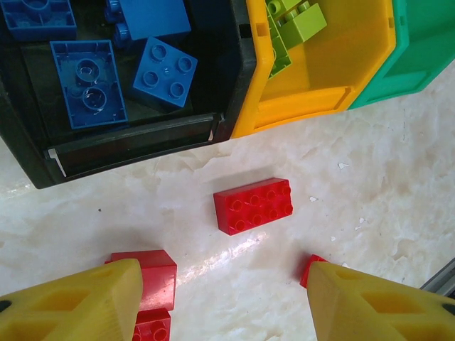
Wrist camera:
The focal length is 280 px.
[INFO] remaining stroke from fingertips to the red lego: 121mm.
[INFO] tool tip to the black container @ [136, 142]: 98mm.
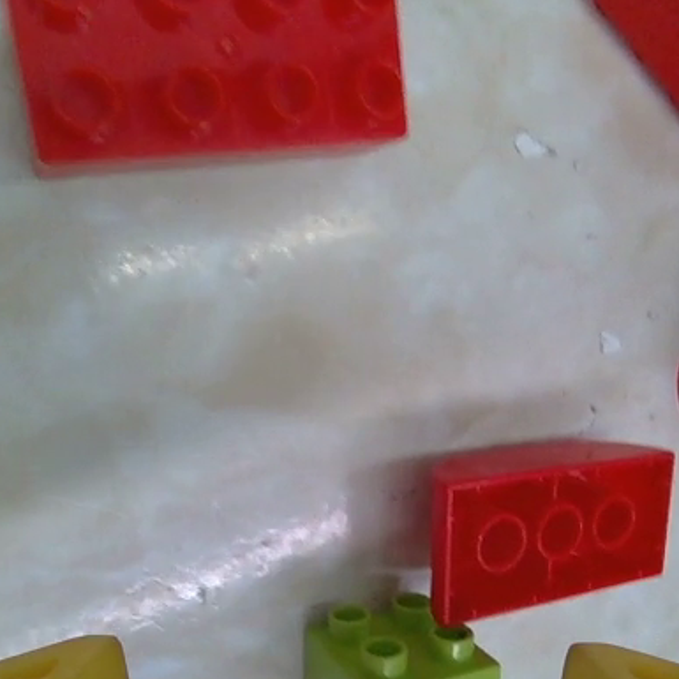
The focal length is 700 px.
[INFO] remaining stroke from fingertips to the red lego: 59mm.
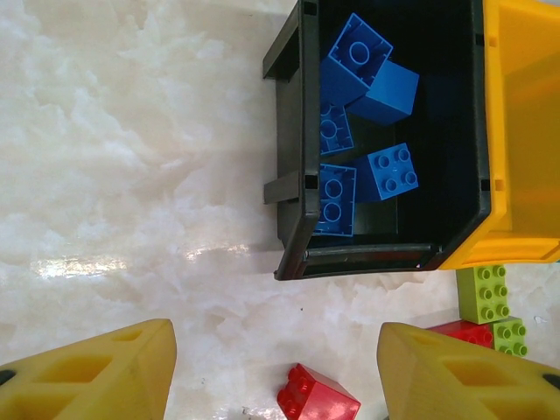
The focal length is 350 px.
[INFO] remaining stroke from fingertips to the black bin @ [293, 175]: 105mm.
